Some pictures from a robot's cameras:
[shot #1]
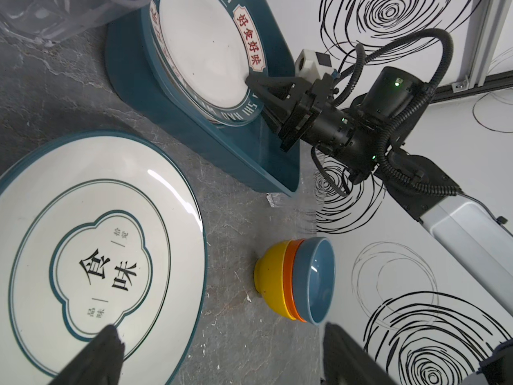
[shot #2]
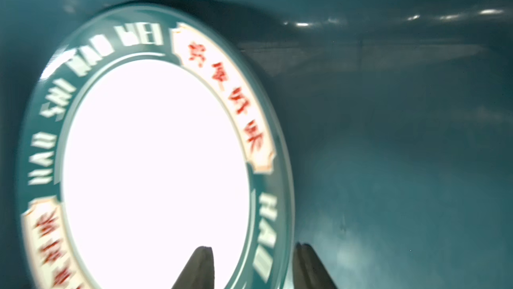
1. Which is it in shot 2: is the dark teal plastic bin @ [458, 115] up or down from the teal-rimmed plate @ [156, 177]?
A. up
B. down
A. up
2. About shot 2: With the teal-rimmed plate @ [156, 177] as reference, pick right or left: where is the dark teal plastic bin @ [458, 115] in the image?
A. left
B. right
B. right
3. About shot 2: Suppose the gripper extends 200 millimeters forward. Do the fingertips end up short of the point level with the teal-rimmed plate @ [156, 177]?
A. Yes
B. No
B. No
